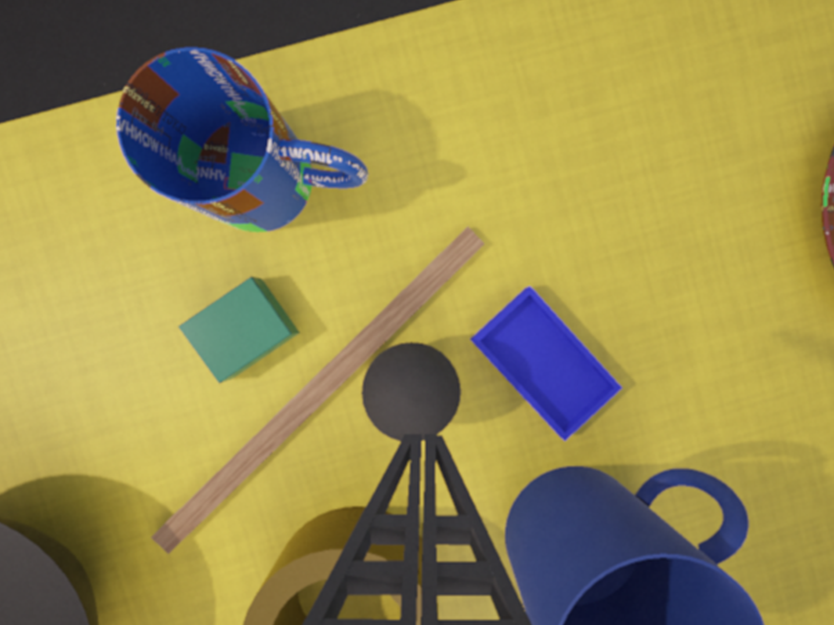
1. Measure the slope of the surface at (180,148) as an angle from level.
Around 90°.
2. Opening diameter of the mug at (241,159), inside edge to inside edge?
Around 6.8 centimetres.
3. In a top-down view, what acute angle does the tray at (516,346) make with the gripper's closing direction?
Around 46°.
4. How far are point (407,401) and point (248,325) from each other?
Around 11.0 centimetres.
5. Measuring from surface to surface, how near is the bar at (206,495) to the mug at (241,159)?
Around 6.0 centimetres.
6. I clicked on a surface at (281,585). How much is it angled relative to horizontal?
Around 0°.
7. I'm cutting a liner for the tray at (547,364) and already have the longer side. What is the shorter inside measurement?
Around 4.2 centimetres.
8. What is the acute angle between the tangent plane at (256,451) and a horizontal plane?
Around 1°.
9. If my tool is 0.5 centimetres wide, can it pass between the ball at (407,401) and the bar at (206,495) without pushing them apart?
Yes.
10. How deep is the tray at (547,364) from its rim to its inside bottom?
Around 0.8 centimetres.
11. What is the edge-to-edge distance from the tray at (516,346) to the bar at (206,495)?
Around 3.7 centimetres.
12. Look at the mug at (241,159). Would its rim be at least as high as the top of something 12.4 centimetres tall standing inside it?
No.
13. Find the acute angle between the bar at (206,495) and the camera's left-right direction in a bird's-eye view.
Around 44°.
